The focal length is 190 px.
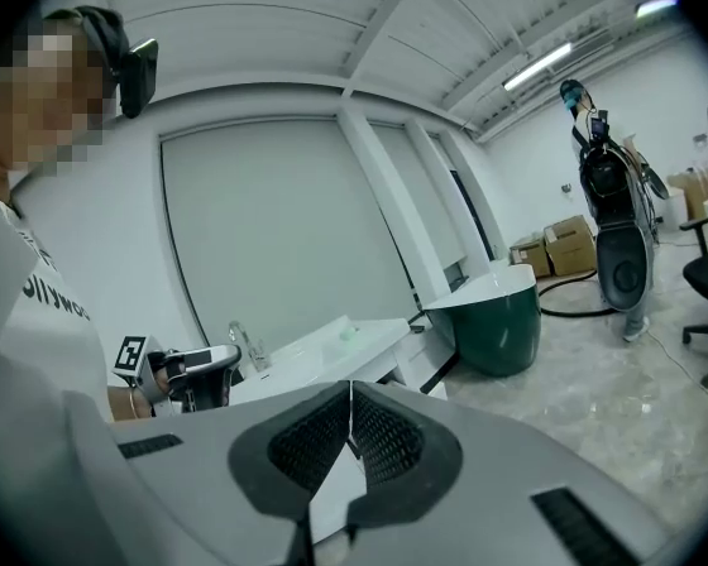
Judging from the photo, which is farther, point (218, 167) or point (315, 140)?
point (315, 140)

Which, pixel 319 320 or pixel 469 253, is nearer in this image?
pixel 319 320

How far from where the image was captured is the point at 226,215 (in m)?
1.042

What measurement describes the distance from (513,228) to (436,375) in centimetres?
297.7

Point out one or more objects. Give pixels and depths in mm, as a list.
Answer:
- green tub (496, 322): 802 mm

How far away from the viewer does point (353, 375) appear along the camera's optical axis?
1.811 ft

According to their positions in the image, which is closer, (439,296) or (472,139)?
(439,296)

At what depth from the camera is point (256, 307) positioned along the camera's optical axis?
1.046 metres

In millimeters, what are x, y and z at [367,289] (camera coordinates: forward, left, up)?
(1413, -98, -52)

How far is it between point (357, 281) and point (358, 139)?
50.70 inches

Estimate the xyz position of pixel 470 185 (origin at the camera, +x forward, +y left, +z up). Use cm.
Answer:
(237.6, -171.0, 144.6)

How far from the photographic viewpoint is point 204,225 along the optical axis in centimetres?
97.0

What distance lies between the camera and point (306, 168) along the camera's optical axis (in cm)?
135.3

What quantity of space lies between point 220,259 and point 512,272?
7.238 feet

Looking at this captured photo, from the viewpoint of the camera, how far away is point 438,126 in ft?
7.350

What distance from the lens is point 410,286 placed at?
161.6 centimetres

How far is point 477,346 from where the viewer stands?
3.156 ft

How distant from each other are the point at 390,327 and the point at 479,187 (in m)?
2.829
